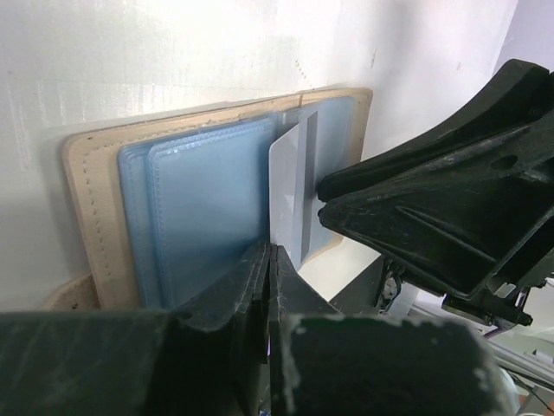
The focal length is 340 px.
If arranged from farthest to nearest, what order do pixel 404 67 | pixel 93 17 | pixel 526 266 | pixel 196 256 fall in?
pixel 404 67 > pixel 526 266 > pixel 196 256 > pixel 93 17

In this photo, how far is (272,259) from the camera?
0.118 m

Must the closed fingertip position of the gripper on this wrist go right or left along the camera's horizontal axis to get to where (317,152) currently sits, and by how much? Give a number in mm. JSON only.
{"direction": "right", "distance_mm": 23}

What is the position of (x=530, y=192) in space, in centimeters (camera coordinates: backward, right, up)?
(-14.1, 10.5, 0.8)

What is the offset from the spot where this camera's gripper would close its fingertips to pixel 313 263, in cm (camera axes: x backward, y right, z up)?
(-8.0, 2.7, -1.9)

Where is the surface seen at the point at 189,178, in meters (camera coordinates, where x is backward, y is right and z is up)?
(-0.113, -0.030, 0.011)

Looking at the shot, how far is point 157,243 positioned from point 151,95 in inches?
1.81

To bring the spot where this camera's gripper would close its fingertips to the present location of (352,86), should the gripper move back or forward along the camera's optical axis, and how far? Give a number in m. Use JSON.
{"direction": "forward", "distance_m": 0.039}

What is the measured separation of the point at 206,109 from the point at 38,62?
49 millimetres

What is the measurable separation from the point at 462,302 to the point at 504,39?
44.9 cm

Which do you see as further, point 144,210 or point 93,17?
point 144,210

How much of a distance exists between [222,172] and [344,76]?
9.4 centimetres

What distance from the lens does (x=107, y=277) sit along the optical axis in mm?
102

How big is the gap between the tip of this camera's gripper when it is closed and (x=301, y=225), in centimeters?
3.9

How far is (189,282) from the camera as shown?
12.9 centimetres

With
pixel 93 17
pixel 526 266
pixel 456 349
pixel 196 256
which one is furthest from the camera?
pixel 526 266

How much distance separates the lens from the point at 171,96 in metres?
0.099

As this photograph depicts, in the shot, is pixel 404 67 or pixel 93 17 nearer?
pixel 93 17

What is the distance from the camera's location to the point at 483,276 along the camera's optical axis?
6.16 inches

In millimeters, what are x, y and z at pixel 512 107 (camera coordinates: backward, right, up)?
(-160, 111, 50)

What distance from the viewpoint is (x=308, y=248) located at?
0.202 metres

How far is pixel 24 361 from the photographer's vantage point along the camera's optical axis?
0.031m

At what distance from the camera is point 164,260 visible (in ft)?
0.378

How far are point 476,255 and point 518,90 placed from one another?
0.263ft

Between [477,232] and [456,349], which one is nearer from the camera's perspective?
[456,349]

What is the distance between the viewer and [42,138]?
0.076 meters

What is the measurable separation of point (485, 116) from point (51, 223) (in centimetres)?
18.2
